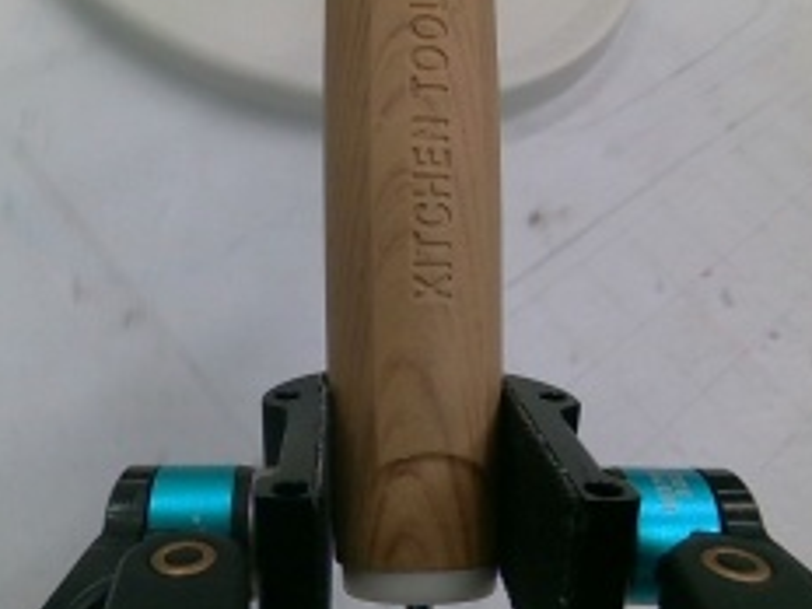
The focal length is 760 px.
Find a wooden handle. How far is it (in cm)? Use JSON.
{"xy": [407, 33], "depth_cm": 9.6}
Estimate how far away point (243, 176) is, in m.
0.203
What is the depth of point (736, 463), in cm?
19.5
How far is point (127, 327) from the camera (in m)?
0.180
